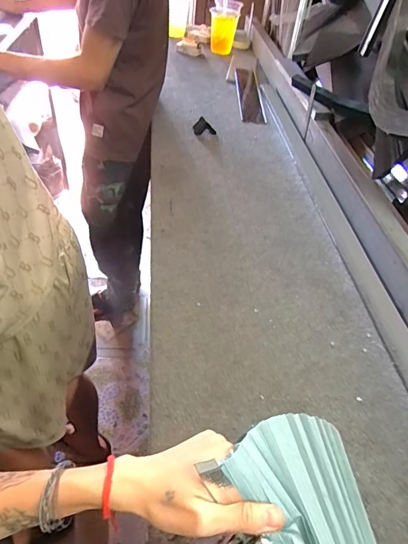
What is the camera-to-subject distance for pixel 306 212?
0.828 meters

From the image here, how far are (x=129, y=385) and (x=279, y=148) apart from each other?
3.226 feet

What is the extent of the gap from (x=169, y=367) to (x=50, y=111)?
1621 mm

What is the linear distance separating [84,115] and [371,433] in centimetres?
98.8

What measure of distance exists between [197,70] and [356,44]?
664 millimetres

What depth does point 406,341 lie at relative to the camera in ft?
1.982

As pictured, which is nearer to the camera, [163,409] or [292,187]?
[163,409]

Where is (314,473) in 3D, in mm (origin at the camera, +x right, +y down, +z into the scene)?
(93, 170, 329)

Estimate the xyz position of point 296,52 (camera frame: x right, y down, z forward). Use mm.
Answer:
(254, -599, 1071)

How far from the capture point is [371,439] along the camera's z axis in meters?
0.495

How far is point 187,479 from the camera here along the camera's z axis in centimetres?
27.5

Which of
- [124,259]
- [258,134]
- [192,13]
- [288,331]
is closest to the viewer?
[288,331]

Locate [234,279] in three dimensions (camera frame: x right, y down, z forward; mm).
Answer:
(52, 12, 668)

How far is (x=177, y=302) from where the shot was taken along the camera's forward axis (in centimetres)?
62.1

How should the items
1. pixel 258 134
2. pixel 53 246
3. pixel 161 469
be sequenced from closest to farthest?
pixel 161 469 → pixel 53 246 → pixel 258 134

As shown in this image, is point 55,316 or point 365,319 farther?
point 55,316

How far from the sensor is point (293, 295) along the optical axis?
25.79 inches

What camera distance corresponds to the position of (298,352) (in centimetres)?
57.7

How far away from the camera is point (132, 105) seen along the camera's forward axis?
1.030 meters

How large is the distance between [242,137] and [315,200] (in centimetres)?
29.8

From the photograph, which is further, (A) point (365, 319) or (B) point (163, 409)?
(A) point (365, 319)

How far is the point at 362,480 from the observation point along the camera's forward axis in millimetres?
458

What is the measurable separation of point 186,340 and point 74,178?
79.44 inches
